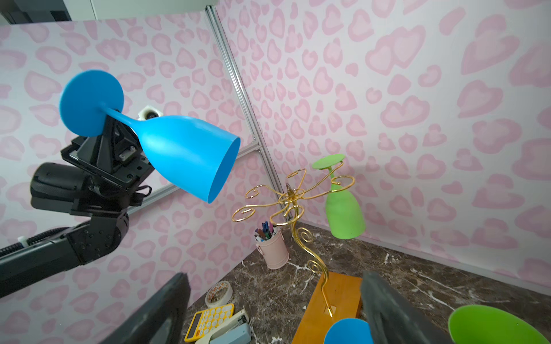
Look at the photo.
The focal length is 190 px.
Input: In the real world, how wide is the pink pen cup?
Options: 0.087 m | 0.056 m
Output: 0.087 m
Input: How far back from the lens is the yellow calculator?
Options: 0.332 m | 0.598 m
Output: 0.598 m
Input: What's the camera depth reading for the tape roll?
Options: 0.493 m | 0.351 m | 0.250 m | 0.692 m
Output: 0.692 m
